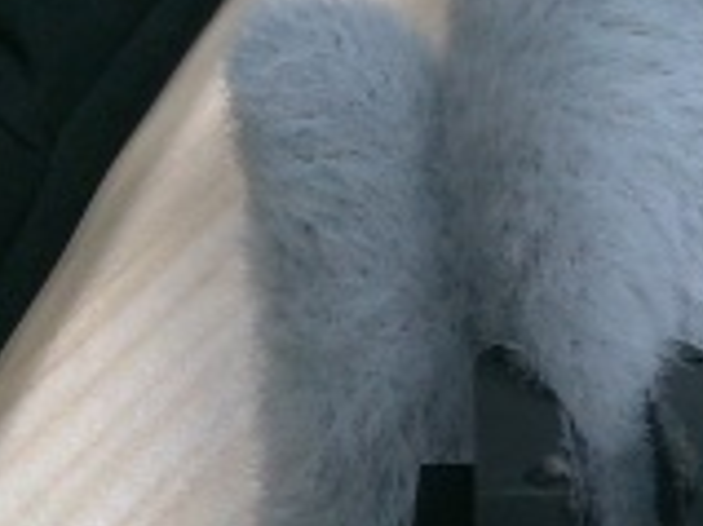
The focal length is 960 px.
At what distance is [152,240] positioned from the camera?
157 millimetres

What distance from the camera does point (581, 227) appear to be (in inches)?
3.98

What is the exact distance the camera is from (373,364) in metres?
0.12

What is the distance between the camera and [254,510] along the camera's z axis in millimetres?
133

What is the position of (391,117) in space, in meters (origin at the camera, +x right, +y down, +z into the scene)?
(0.006, -0.019, 0.130)

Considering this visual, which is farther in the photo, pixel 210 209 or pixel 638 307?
pixel 210 209

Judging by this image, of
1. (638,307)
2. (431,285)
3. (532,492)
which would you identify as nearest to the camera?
(532,492)

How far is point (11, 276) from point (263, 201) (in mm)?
42

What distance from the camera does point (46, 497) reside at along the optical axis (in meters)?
0.14

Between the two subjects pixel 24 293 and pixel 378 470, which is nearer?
pixel 378 470

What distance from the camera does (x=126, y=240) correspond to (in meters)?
0.16

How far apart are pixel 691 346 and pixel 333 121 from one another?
0.06 meters

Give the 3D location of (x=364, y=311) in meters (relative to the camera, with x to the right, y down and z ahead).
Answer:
(0.002, 0.006, 0.118)

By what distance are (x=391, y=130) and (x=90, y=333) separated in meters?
0.06

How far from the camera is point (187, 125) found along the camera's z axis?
166mm

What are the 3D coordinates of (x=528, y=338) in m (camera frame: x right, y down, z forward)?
(0.019, 0.008, 0.099)

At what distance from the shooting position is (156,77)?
165mm

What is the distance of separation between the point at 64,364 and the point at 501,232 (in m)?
0.07

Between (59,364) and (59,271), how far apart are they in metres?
0.01

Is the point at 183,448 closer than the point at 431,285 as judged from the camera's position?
No

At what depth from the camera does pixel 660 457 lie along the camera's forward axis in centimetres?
8.5

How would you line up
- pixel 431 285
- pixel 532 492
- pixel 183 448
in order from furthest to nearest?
pixel 183 448 → pixel 431 285 → pixel 532 492
